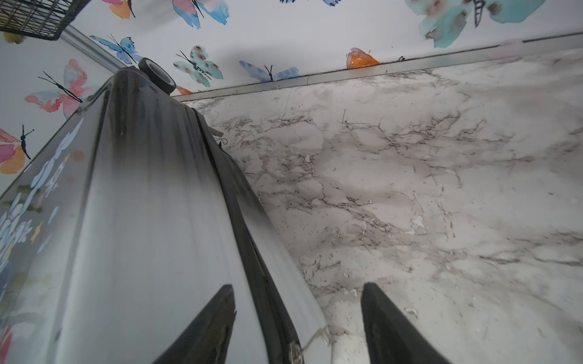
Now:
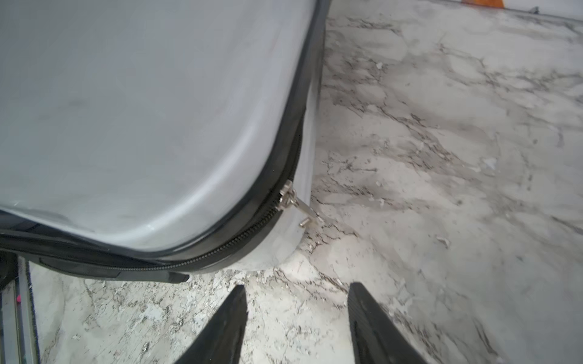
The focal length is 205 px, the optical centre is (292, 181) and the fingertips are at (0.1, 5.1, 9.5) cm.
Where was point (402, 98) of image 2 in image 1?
[334, 184]
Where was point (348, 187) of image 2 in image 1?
[324, 287]
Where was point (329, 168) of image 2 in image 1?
[304, 274]
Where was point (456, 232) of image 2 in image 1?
[418, 299]
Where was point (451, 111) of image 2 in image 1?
[374, 183]
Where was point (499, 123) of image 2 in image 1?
[411, 181]
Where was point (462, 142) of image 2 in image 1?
[392, 209]
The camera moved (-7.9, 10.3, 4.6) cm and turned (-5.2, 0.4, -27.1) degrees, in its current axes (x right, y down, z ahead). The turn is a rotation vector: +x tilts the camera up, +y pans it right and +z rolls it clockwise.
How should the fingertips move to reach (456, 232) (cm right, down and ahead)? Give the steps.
In image 1: (418, 299)
Lens distortion: small
Corrected for the turn = (418, 299) rotated by (5.2, -0.4, 27.1) degrees = (350, 316)
Disparity in x = 350 - 456 = -106 px
Pixels from centre = 350 - 292 = 58 px
Depth = (focal length · move right - pixels from centre · move ahead) / disparity = (205 · (-7.9) - 58 · 4.6) / (-106) = (-1619.5 - 266.8) / (-106) = -1886.3 / (-106) = 17.8 cm
Right of the camera ≈ 14.3 cm
Down from the camera ≈ 4.2 cm
From the fingertips = (right, down, depth) - fingertips = (14.3, 4.2, 17.8) - (0.1, 5.1, 9.5) = (14.2, -0.9, 8.3) cm
Between the fingers? no
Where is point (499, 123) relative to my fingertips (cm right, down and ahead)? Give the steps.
In image 1: (411, 181)
Lens distortion: small
Corrected for the turn = (411, 181) rotated by (5.2, -0.4, 27.1) degrees = (400, 216)
Disparity in x = 400 - 499 = -99 px
Pixels from centre = 400 - 292 = 108 px
Depth = (focal length · move right - pixels from centre · move ahead) / disparity = (205 · (-7.9) - 108 · 4.6) / (-99) = (-1619.5 - 496.8) / (-99) = -2116.3 / (-99) = 21.4 cm
Right of the camera ≈ 21.7 cm
Down from the camera ≈ -5.7 cm
From the fingertips = (right, down, depth) - fingertips = (21.7, -5.7, 21.4) - (0.1, 5.1, 9.5) = (21.6, -10.8, 11.9) cm
Between the fingers? no
